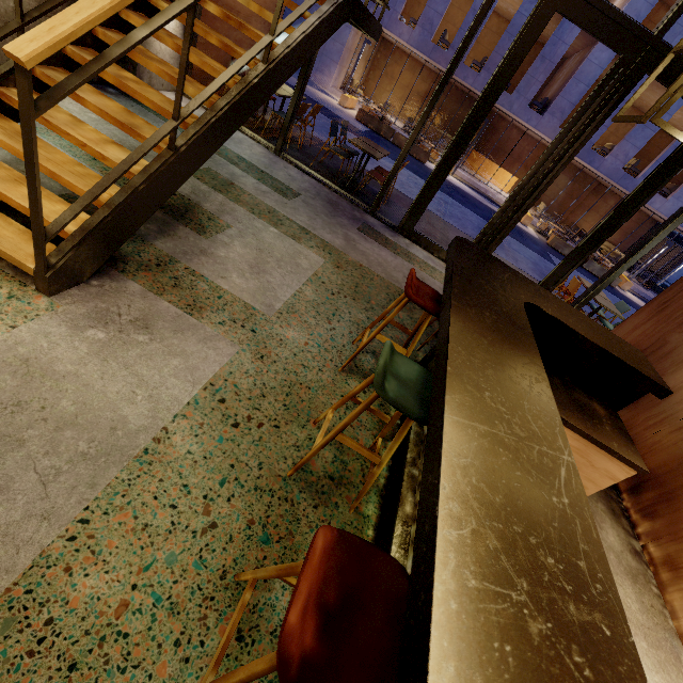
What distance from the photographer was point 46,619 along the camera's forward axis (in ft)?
4.12

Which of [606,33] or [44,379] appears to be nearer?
[44,379]

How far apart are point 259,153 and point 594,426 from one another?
6.01 metres

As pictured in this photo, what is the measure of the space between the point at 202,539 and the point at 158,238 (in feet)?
8.28

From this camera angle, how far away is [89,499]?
155 centimetres

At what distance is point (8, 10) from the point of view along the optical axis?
348 centimetres

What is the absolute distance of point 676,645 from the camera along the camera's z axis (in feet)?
8.33

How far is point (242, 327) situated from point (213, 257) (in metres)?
0.91

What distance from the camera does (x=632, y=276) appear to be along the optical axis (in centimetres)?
1888

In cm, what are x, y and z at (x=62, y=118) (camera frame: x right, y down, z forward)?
(-199, -158, 243)

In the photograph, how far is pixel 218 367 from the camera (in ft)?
7.80

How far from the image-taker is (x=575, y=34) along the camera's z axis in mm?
15953

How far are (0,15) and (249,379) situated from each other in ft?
15.3

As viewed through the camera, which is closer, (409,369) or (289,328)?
(409,369)

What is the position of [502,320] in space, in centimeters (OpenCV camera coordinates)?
(98, -13, 208)

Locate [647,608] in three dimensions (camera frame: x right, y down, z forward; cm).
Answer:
(238, 208, 266)

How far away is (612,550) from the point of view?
2.94 metres

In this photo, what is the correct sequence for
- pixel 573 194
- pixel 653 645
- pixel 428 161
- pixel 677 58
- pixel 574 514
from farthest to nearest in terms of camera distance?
1. pixel 573 194
2. pixel 428 161
3. pixel 677 58
4. pixel 653 645
5. pixel 574 514

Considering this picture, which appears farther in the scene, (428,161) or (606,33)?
(428,161)

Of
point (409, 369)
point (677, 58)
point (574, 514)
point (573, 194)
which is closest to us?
point (574, 514)

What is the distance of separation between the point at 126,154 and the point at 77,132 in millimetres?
311

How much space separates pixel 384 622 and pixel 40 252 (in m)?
2.47

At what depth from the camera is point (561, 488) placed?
3.93 ft
